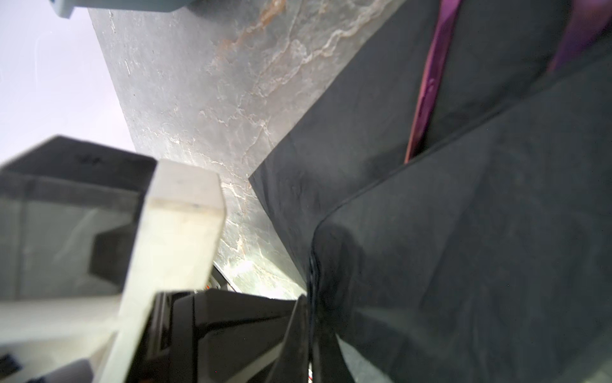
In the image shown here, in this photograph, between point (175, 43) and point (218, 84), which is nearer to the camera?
point (218, 84)

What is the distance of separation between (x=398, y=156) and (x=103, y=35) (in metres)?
0.501

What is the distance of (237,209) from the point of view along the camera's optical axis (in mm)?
198

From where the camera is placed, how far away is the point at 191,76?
0.179 meters

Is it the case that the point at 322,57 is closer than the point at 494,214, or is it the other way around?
the point at 494,214

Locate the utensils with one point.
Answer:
(427, 83)

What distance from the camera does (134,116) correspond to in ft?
1.222

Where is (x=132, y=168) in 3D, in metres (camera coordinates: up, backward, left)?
(0.004, -0.060, 0.050)

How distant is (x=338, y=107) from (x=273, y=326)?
104mm

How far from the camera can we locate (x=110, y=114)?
449mm

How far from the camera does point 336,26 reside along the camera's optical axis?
0.273 feet

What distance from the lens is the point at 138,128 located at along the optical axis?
37.9 cm

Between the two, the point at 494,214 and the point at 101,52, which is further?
the point at 101,52

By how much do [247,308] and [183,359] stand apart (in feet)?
0.103

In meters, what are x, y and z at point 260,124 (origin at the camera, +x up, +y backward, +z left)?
(0.035, -0.135, 0.031)

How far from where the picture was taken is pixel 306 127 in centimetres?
10.8

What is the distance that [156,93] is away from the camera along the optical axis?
0.253 m

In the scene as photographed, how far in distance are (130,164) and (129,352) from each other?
0.050 metres
